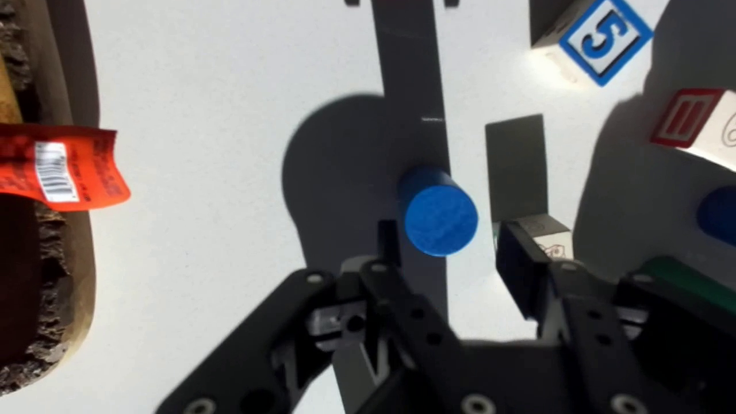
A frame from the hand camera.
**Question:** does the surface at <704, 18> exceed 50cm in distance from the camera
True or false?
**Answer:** False.

